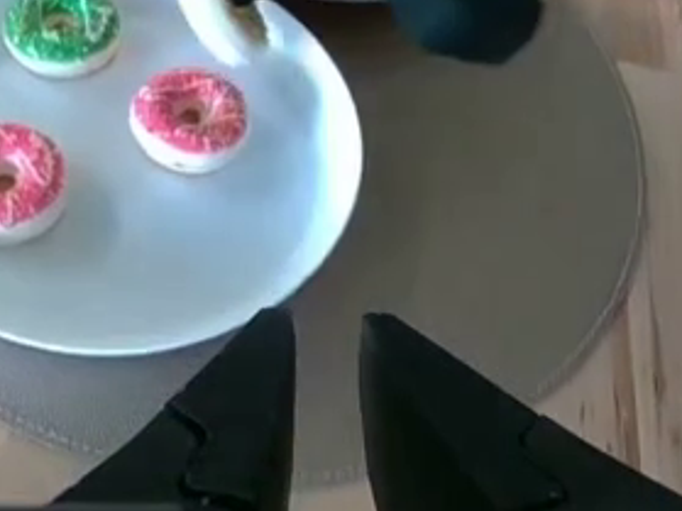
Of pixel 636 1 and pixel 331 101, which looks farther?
pixel 636 1

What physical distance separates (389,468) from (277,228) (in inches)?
9.26

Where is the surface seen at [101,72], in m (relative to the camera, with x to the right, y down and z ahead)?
(-0.108, -0.082, 0.344)

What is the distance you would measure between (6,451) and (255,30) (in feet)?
0.636

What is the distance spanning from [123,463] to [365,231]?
0.279 m

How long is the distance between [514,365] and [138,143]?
18.1 centimetres

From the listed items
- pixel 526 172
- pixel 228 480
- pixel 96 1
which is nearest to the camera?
pixel 228 480

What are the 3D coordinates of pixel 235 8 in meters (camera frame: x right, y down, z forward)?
(-0.045, -0.104, 0.325)

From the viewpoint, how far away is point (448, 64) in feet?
1.323

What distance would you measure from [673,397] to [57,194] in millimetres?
258

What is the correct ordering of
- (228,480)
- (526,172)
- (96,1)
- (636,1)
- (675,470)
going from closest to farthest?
(228,480) < (675,470) < (96,1) < (526,172) < (636,1)

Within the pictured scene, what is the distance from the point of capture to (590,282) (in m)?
0.354

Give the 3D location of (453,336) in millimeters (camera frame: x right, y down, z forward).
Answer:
(44, 32, 325)

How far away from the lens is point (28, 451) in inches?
10.44

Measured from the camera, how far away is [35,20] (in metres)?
0.331

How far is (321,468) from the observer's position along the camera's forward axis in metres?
0.286

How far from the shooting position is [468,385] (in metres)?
0.084

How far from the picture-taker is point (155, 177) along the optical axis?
32.7 centimetres

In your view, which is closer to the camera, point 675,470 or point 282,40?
point 675,470

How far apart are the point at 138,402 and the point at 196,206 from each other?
0.086m

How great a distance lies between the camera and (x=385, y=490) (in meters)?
0.095

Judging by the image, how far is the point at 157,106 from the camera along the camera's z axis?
0.324 metres
